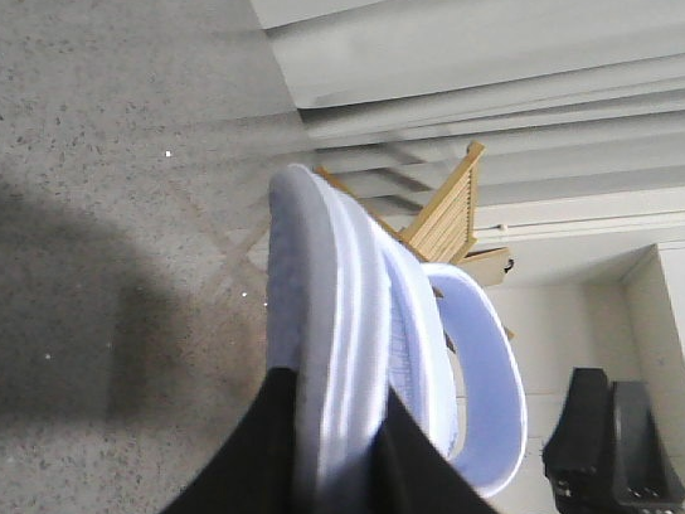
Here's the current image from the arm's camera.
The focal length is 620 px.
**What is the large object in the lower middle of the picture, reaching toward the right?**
It is a pale mug with a handle.

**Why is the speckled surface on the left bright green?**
It's grey, not green.

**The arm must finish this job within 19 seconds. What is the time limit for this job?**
The time limit is 19 seconds.

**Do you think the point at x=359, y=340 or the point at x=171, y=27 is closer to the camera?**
The point at x=359, y=340.

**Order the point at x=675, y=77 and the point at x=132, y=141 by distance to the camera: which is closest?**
The point at x=132, y=141.

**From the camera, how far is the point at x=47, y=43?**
29.9 centimeters.

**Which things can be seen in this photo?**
A pale mug, a speckled grey surface, a slatted wooden item, a ridged white backdrop and some black parts at the edge are in view.

